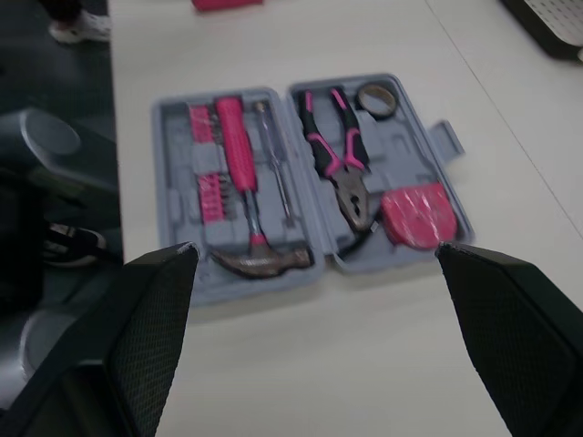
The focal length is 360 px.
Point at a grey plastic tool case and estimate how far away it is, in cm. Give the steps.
Location: (410, 155)
Endpoints: (157, 205), (443, 167)
Size in the image = √((443 - 157)² + (205 - 167)²) = 289 px
Actual size ≈ 24.9 cm
Distance from the camera = focal length × actual size / size in the image = 360 × 24.9 / 289 = 31.0 cm
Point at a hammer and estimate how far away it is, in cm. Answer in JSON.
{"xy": [261, 263], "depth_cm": 27.1}
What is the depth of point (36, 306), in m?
0.326
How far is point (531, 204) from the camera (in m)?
0.329
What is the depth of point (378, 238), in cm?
29.6
